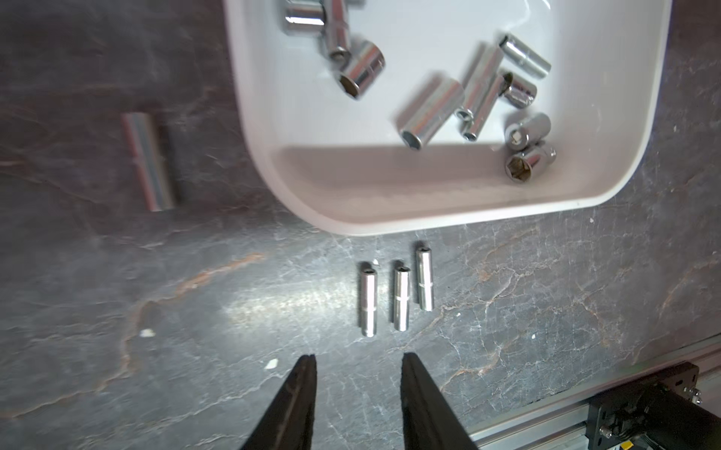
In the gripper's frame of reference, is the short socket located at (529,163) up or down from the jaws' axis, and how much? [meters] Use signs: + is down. -0.039
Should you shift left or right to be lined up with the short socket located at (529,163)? right
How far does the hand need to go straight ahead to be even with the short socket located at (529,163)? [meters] 0.131
